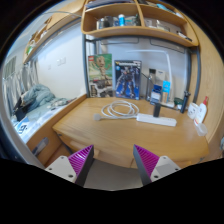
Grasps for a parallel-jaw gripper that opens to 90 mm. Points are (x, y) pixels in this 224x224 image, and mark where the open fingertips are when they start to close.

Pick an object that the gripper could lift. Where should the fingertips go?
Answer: [[151, 109], [161, 111]]

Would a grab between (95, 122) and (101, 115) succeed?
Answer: Yes

